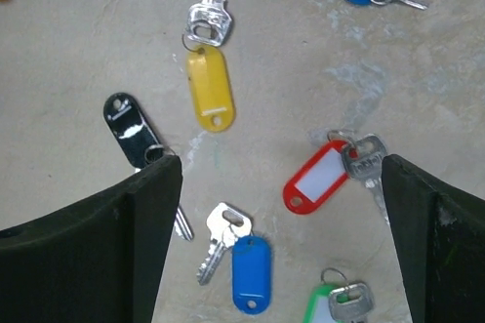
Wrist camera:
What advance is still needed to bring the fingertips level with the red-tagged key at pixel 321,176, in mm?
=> The red-tagged key at pixel 321,176: 26 millimetres.
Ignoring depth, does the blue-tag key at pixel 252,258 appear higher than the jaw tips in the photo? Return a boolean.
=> False.
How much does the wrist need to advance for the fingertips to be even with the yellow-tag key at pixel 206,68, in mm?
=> 75 millimetres or so.
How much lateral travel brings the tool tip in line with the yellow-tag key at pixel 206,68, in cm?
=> I'd say 4.2 centimetres to the left.
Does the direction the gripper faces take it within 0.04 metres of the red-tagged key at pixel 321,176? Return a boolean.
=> False
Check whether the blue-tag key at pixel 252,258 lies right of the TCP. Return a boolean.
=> False
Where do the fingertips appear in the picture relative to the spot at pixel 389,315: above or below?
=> The fingertips appear above the spot at pixel 389,315 in the picture.
